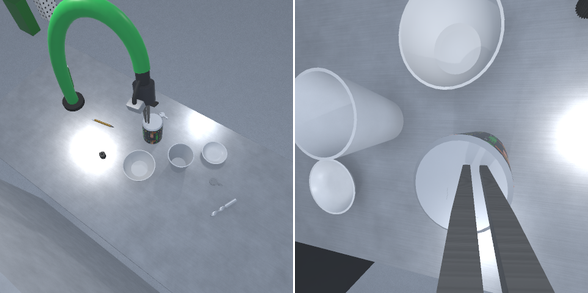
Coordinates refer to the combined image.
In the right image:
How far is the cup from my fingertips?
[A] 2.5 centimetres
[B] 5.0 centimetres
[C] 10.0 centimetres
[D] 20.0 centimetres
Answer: [D]
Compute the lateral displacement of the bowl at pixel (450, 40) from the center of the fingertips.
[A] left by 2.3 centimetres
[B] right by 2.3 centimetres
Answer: [A]
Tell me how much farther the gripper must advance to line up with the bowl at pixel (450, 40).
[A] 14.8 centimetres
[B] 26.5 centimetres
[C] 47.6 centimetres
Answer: [A]
